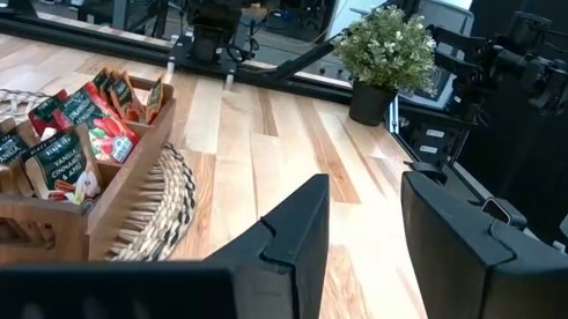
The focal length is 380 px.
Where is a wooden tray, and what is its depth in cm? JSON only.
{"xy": [86, 231], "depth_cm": 23.3}
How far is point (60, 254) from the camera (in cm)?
22.7
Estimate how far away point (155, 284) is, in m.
0.04
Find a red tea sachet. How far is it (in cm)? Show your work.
Location: (83, 109)
Opposite edges: (69, 96), (123, 160)
Span in the image = √((123 - 69)² + (160 - 96)²) = 84 px
Actual span ≈ 6.7 cm
Depth = focal length × actual span / span in the image = 380 × 6.7 / 84 = 30.3 cm
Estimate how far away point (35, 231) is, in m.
0.22
